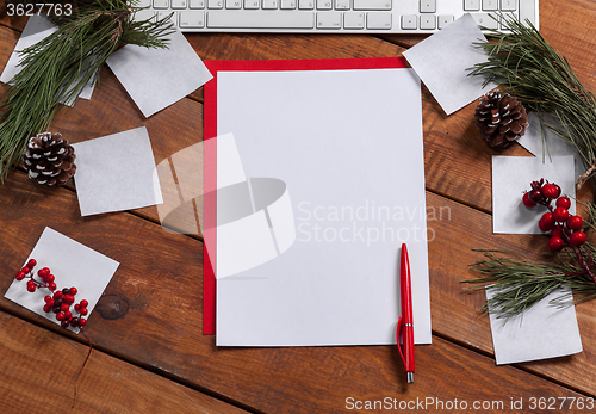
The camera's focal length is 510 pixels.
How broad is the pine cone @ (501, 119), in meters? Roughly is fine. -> 0.05 meters
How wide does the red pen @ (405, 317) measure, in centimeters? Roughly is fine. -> 1 centimeter
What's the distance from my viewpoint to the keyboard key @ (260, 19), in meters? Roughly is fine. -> 0.50 meters
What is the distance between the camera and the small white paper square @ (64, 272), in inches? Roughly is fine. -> 20 inches
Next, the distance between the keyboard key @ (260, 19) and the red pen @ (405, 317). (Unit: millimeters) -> 319 millimeters
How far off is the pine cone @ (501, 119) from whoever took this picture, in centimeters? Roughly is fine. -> 48 centimeters
